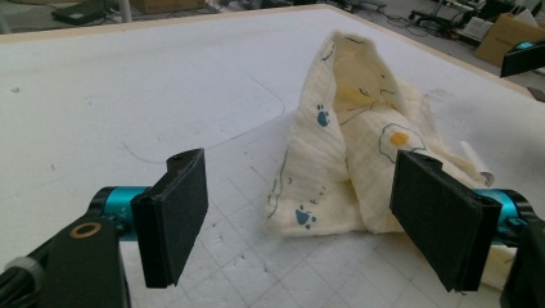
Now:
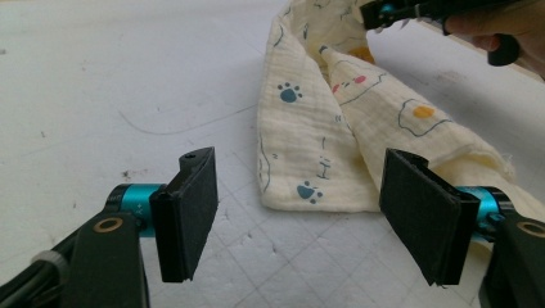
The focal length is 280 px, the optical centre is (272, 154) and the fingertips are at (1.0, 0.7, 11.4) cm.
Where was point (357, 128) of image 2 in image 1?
[348, 154]
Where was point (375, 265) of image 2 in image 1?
[361, 281]
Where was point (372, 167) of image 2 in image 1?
[358, 190]
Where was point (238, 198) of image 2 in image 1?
[232, 221]
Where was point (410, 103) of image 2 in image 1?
[389, 128]
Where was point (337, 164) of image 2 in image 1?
[330, 191]
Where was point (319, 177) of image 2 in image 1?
[311, 202]
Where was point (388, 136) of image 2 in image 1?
[371, 162]
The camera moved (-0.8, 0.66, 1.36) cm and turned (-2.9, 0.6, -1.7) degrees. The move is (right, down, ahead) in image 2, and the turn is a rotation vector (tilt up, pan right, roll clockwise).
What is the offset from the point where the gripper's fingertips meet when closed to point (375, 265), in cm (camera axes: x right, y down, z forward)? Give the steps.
Match in image 1: (361, 281)
Lens distortion: small
Corrected for the turn = (361, 281) rotated by (2.9, -0.6, 1.7) degrees = (352, 266)
Parallax in x = 352 - 375 = -23 px
Pixels from centre = 352 - 272 = 80 px
Depth = (focal length * move right - pixels from centre * move ahead) / parallax = (280 * (-0.8) - 80 * 1.36) / (-23) = (-224 - 108.8) / (-23) = -332.8 / (-23) = 14.5 cm
Right of the camera = (x - centre x) * depth / focal length = (375 - 272) * 14.5 / 280 = 5.3 cm
Down from the camera = (y - centre y) * depth / focal length = (265 - 154) * 14.5 / 280 = 5.7 cm
From the fingertips = (right, down, depth) - fingertips = (5.3, 5.7, 14.5) - (1.0, 0.7, 11.4) = (4.3, 5.0, 3.1) cm
Would the fingertips close on that exact spot? no
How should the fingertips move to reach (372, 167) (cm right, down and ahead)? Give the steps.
Match in image 1: (358, 190)
Lens distortion: small
Corrected for the turn = (358, 190) rotated by (2.9, -0.6, 1.7) degrees = (353, 178)
Parallax in x = 353 - 372 = -19 px
Pixels from centre = 353 - 272 = 81 px
Depth = (focal length * move right - pixels from centre * move ahead) / parallax = (280 * (-0.8) - 81 * 1.36) / (-19) = (-224 - 110.16) / (-19) = -334.16 / (-19) = 17.6 cm
Right of the camera = (x - centre x) * depth / focal length = (372 - 272) * 17.6 / 280 = 6.3 cm
Down from the camera = (y - centre y) * depth / focal length = (167 - 154) * 17.6 / 280 = 0.8 cm
From the fingertips = (right, down, depth) - fingertips = (6.3, 0.8, 17.6) - (1.0, 0.7, 11.4) = (5.3, 0.1, 6.2) cm
Would the fingertips close on that exact spot? no
